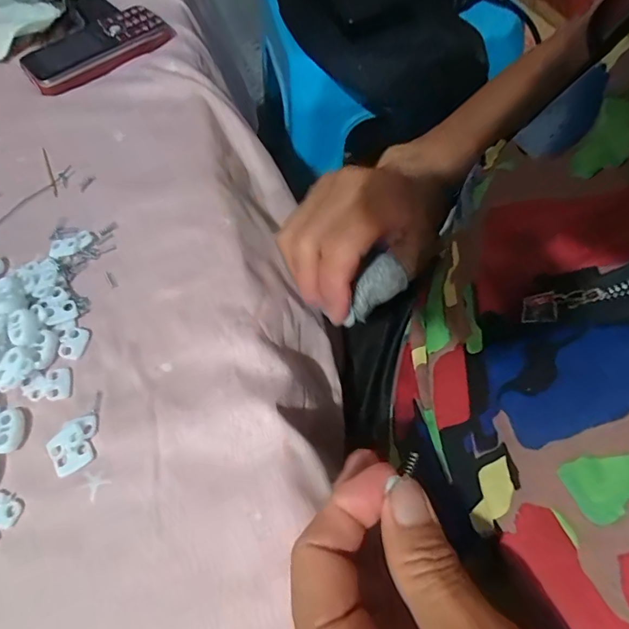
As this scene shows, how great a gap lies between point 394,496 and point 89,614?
0.445 feet

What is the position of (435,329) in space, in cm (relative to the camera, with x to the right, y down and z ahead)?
(6.4, 0.8, 23.6)

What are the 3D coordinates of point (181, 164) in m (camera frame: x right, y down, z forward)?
(-0.097, -0.108, 0.303)

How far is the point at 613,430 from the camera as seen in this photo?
13.1cm

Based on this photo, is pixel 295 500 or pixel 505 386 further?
pixel 295 500

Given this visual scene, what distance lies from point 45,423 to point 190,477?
0.083 m

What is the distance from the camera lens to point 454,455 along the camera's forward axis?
0.201m

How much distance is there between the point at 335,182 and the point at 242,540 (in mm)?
192

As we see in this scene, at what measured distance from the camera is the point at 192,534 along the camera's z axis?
18.5 cm

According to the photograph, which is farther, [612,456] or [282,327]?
[282,327]

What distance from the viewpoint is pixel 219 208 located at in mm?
283

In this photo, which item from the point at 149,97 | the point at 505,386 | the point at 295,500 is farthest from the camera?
the point at 149,97

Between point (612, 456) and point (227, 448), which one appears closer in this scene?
point (612, 456)

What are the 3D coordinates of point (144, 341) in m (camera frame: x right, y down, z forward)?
(-0.096, 0.015, 0.233)

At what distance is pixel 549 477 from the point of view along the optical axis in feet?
0.472

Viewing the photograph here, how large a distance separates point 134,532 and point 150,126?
0.936ft

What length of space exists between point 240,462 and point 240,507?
2.0cm

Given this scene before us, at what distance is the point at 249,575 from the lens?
178 mm

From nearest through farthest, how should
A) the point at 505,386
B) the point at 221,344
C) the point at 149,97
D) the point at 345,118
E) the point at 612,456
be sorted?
the point at 612,456
the point at 505,386
the point at 221,344
the point at 149,97
the point at 345,118

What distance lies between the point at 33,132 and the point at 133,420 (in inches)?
10.09

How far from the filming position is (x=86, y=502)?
0.190 m

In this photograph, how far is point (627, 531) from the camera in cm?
12.5

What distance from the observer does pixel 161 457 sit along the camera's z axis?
7.85 inches
